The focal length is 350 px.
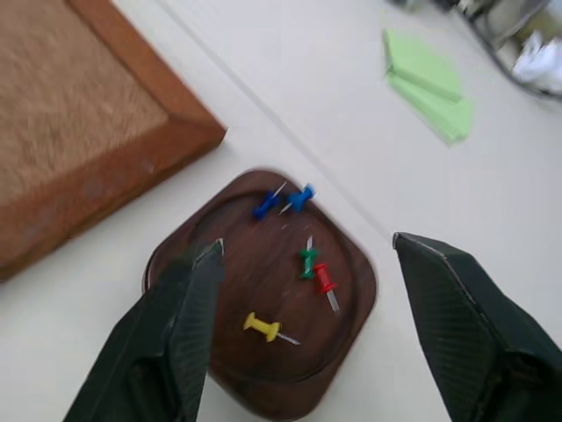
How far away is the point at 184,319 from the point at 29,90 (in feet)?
0.45

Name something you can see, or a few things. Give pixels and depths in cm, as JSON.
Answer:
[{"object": "dark brown tray", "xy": [351, 317], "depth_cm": 17.4}]

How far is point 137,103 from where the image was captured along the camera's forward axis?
0.16 metres

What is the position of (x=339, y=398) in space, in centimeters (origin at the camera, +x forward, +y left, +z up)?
(16.0, -2.9, -8.6)

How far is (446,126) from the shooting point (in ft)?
1.00

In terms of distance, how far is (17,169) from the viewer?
0.13m

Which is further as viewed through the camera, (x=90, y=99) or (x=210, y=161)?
(x=210, y=161)

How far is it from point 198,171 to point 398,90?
203 mm

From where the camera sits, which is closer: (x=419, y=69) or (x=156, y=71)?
(x=156, y=71)

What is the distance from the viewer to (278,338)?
6.03 inches

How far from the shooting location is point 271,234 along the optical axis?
0.17 meters

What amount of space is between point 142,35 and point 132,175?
3.19 inches

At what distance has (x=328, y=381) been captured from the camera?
0.521ft

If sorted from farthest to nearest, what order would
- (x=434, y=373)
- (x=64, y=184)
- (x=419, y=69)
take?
(x=419, y=69)
(x=64, y=184)
(x=434, y=373)

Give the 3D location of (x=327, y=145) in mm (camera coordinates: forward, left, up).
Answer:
(229, -34, 44)

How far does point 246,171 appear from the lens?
0.18 m

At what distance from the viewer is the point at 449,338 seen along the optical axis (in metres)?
0.07

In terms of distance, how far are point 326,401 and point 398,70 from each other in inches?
10.53
